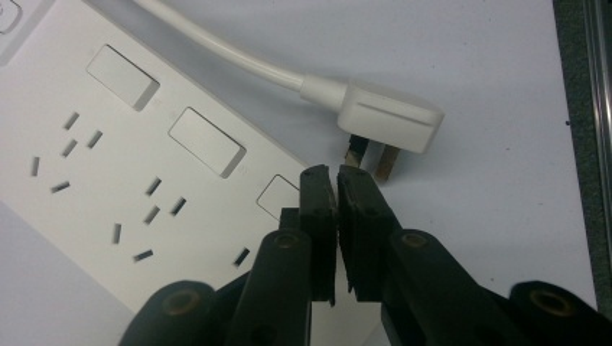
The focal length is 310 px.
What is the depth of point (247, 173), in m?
0.118
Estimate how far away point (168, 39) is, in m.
0.149
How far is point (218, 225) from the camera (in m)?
0.118
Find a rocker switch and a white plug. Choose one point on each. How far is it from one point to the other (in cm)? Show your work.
Rocker switch: pixel (279, 196), depth: about 11.7 cm
White plug: pixel (390, 124), depth: about 10.8 cm
Difference in the image plane: about 4.7 cm
Depth difference = 11.7 - 10.8 = 0.9 cm
Total distance = sqrt(difference in the image plane^2 + depth difference^2) = sqrt(4.7^2 + 0.9^2) = 4.8 cm
